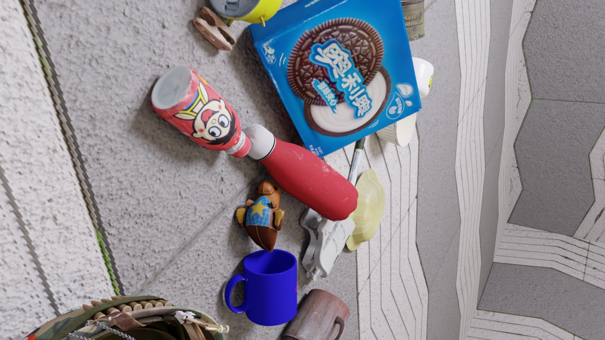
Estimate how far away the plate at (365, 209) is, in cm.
94.5
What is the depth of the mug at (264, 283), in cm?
64.2
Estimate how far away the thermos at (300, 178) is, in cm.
65.7
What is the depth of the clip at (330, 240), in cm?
79.7
